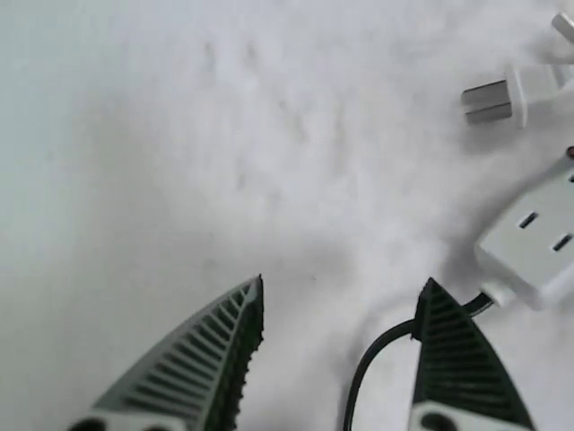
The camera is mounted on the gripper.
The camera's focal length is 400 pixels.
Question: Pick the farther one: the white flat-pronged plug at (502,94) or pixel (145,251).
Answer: pixel (145,251)

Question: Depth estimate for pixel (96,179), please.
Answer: approx. 19.2 cm

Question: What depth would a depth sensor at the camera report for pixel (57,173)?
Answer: approx. 19.7 cm

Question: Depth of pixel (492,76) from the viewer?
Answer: approx. 15.9 cm

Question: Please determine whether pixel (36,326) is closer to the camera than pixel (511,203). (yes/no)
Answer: no

